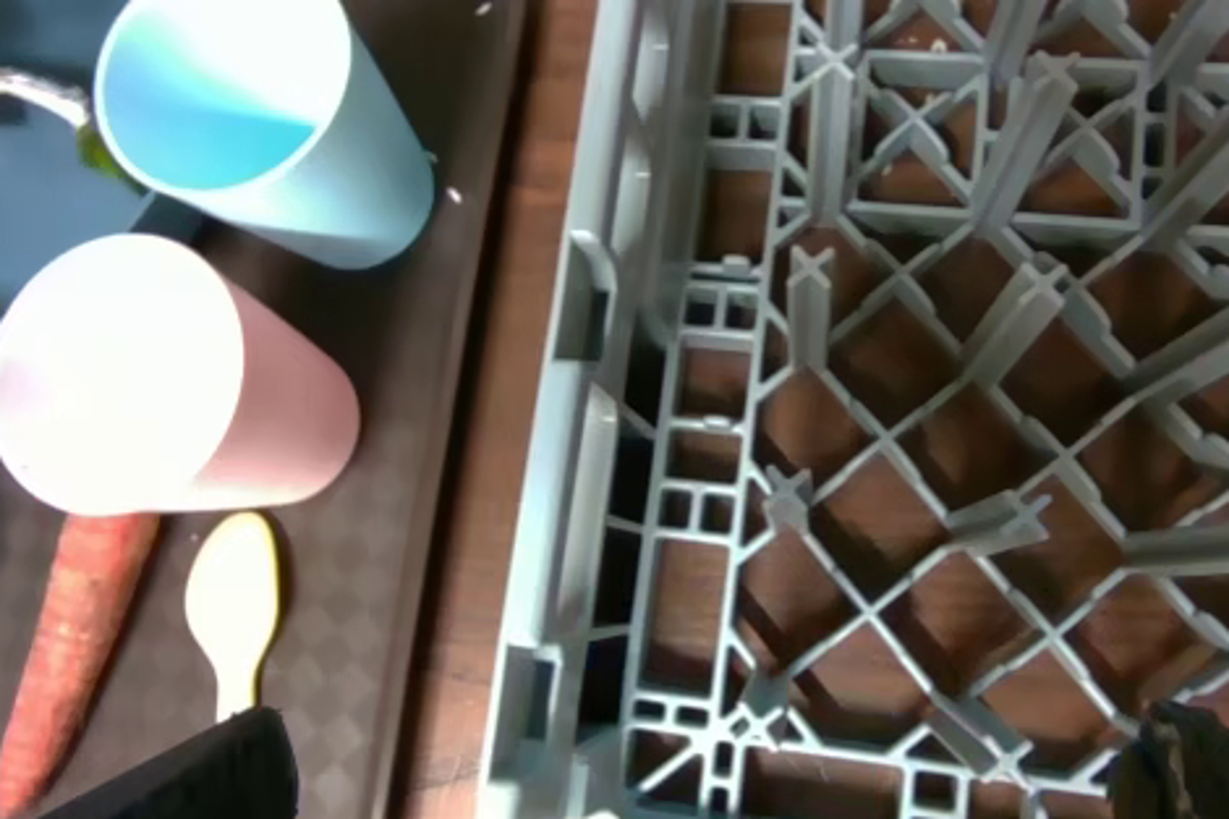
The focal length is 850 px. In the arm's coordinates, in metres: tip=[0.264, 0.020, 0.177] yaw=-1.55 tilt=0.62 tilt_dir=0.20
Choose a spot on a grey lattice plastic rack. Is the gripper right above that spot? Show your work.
Grey lattice plastic rack: pixel (879, 388)
Where the gripper would land: (767, 676)
Gap right in the picture ≈ 0.038 m
Gap up in the picture ≈ 0.094 m
Picture right, in the arm's axes = (cos(yaw), sin(yaw)) = (cos(-1.55), sin(-1.55)) = (0.021, -1.000)
Picture up, in the arm's axes = (-sin(yaw), cos(yaw)) = (1.000, 0.021)
Move = gap right × picture right + gap up × picture up = 0.038 × (0.021, -1.000) + 0.094 × (1.000, 0.021) = (0.095, -0.036) m
Goal = tip + move = (0.264, 0.020) + (0.095, -0.036) = (0.359, -0.016) m
Length of the move = √(0.095² + (-0.036)²) = 0.102 m
Lined up (within 0.02 m)? 0.102 ≥ 0.02, so no
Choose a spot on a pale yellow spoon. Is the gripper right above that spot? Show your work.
Pale yellow spoon: pixel (236, 566)
Where the gripper would land: (767, 676)
Gap right in the picture ≈ -0.185 m
Gap up in the picture ≈ 0.034 m
Picture right, in the arm's axes = (cos(yaw), sin(yaw)) = (cos(-1.55), sin(-1.55)) = (0.021, -1.000)
Picture up, in the arm's axes = (-sin(yaw), cos(yaw)) = (1.000, 0.021)
Move = gap right × picture right + gap up × picture up = -0.185 × (0.021, -1.000) + 0.034 × (1.000, 0.021) = (0.030, 0.186) m
Goal = tip + move = (0.264, 0.020) + (0.030, 0.186) = (0.294, 0.206) m
Length of the move = √(0.030² + 0.186²) = 0.188 m
Lined up (within 0.02 m)? 0.188 ≥ 0.02, so no
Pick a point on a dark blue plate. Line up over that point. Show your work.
Dark blue plate: pixel (19, 200)
Where the gripper would land: (767, 676)
Gap right in the picture ≈ -0.295 m
Gap up in the picture ≈ 0.179 m
Picture right, in the arm's axes = (cos(yaw), sin(yaw)) = (cos(-1.55), sin(-1.55)) = (0.021, -1.000)
Picture up, in the arm's axes = (-sin(yaw), cos(yaw)) = (1.000, 0.021)
Move = gap right × picture right + gap up × picture up = -0.295 × (0.021, -1.000) + 0.179 × (1.000, 0.021) = (0.173, 0.299) m
Goal = tip + move = (0.264, 0.020) + (0.173, 0.299) = (0.437, 0.319) m
Length of the move = √(0.173² + 0.299²) = 0.345 m
Lined up to begin with (within 0.02 m)? 0.345 ≥ 0.02, so no
